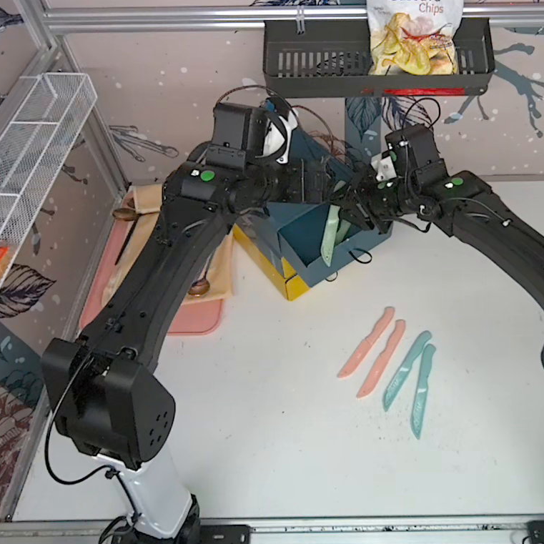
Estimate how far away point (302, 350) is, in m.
0.96
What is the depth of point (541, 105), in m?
1.16
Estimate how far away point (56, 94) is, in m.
0.94
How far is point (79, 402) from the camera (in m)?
0.49
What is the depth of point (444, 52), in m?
0.89
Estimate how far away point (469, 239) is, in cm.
65.9
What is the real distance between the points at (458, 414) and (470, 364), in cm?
9.5
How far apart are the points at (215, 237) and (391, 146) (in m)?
0.29
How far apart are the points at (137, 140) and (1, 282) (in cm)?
58.2
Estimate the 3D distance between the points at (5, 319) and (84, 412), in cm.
50.7
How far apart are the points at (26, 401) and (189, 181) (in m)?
0.62
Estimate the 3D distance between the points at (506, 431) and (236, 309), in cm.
53.2
